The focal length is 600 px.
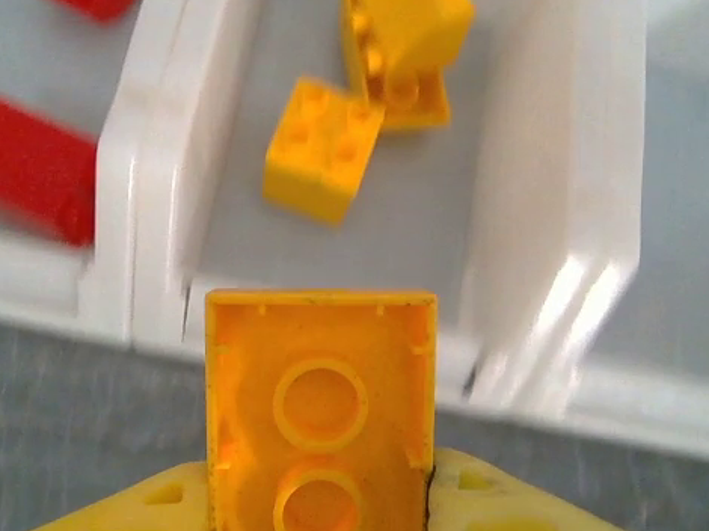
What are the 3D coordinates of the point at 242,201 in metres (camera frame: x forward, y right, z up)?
(0.225, -0.043, 0.024)

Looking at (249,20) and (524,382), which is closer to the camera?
(524,382)

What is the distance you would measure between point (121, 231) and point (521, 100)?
0.460 ft

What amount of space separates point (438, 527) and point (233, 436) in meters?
0.029

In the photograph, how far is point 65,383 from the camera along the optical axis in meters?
0.198

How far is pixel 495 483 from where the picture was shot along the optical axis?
0.265 feet

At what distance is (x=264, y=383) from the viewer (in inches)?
3.13

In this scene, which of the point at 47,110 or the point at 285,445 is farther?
the point at 47,110

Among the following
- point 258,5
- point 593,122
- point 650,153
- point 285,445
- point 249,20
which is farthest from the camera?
point 650,153

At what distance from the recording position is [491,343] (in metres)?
0.181

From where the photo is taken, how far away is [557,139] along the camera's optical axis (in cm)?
17.6

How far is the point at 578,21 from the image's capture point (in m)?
0.180

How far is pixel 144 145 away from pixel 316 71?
0.119 metres

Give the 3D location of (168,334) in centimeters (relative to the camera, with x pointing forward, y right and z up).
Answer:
(17.4, -5.6, -2.0)

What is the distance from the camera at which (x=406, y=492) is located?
0.080m

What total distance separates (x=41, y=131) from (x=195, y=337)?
0.085 meters

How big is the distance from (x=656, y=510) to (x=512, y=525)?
0.622 feet

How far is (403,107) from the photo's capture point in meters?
0.221

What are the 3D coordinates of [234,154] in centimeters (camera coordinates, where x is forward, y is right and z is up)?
(22.9, -4.7, 4.3)

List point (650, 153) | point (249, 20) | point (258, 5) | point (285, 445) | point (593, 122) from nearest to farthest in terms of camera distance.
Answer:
1. point (285, 445)
2. point (593, 122)
3. point (249, 20)
4. point (258, 5)
5. point (650, 153)

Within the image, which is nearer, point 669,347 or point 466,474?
point 466,474

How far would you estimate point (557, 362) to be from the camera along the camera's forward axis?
17.8cm

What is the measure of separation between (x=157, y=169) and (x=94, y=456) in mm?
108
